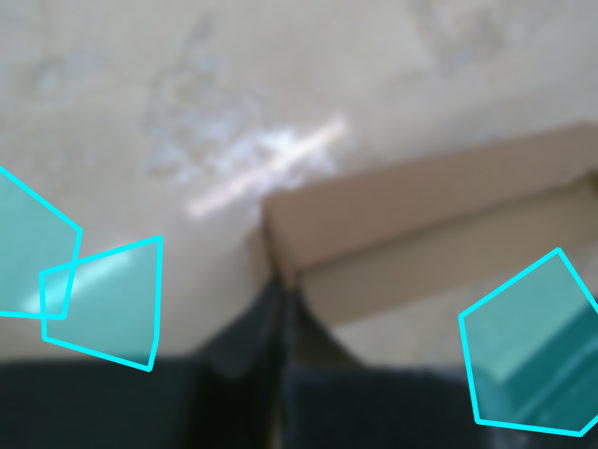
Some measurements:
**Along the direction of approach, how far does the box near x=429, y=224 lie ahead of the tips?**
Approximately 11 millimetres

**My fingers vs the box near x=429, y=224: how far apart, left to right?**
Right by 55 millimetres

